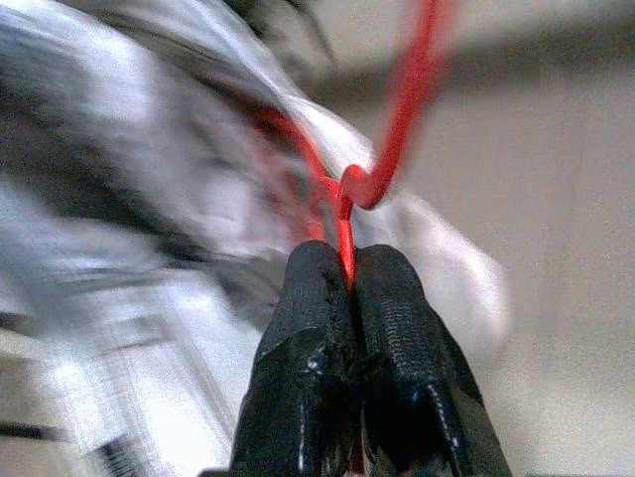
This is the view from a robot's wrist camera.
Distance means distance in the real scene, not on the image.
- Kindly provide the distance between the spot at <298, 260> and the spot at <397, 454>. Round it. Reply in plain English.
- The spot at <298, 260> and the spot at <397, 454> sit about 4 centimetres from each other.
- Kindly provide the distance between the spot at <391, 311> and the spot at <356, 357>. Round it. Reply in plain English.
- The spot at <391, 311> and the spot at <356, 357> sit about 1 centimetre from each other.
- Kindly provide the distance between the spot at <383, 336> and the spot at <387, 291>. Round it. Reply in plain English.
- The spot at <383, 336> and the spot at <387, 291> sit about 1 centimetre from each other.
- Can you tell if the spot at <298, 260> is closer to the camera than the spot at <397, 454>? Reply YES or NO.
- NO
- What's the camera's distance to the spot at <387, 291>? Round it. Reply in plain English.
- From the lens, the spot at <387, 291> is about 7 centimetres away.
